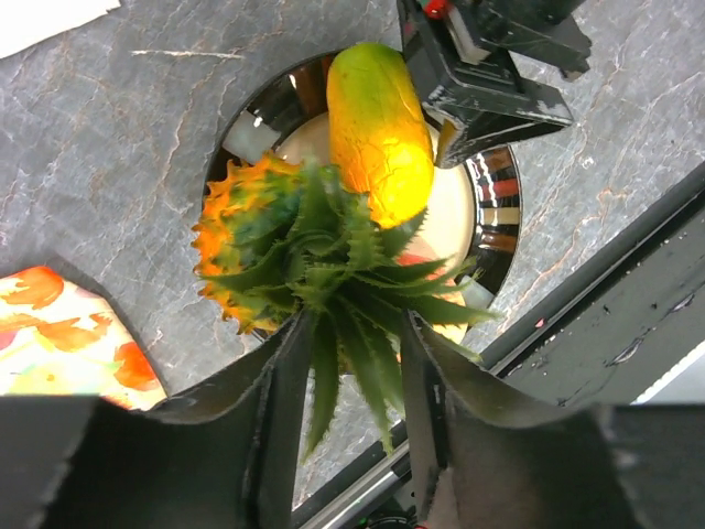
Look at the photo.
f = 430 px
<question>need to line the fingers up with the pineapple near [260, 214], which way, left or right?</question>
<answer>To line up with the pineapple near [260, 214], the gripper must shift left.</answer>
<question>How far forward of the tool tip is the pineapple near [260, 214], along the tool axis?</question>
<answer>The fingertips would draw even with the pineapple near [260, 214] after a forward move of 1.8 inches.</answer>
